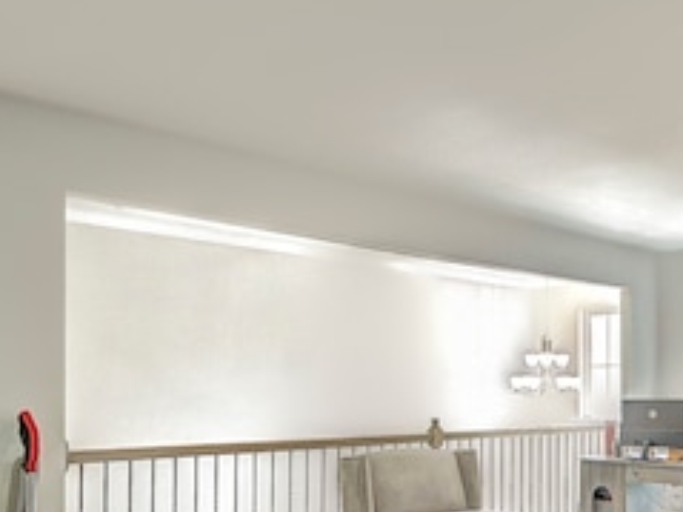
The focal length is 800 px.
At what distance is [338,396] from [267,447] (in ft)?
8.59

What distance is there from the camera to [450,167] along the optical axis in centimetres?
465

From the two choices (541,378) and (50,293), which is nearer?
(50,293)

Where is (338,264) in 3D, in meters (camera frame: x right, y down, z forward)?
(0.03, 0.10, 7.55)

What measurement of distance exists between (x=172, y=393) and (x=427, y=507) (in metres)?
2.56

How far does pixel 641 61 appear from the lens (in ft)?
9.99

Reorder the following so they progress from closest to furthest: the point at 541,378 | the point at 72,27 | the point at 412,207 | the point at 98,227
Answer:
the point at 72,27, the point at 412,207, the point at 98,227, the point at 541,378

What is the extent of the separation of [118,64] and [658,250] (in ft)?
15.8

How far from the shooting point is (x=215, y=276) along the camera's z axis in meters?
6.96

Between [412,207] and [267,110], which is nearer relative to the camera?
[267,110]

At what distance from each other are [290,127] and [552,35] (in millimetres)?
1615

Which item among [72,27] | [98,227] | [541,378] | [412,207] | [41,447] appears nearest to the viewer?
[72,27]

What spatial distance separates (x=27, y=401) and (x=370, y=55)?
2154 mm

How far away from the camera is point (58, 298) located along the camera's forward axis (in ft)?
13.5

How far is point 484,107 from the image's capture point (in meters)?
3.68

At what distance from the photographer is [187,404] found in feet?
21.8

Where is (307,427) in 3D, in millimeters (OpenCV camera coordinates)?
(-261, 1494, 7104)

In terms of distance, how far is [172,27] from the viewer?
3241 mm

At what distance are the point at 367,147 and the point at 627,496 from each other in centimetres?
313

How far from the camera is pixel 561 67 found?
3177 mm

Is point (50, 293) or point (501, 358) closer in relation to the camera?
point (50, 293)

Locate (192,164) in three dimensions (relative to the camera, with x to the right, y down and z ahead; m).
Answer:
(-0.68, -0.43, 4.52)

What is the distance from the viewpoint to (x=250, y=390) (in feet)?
22.7
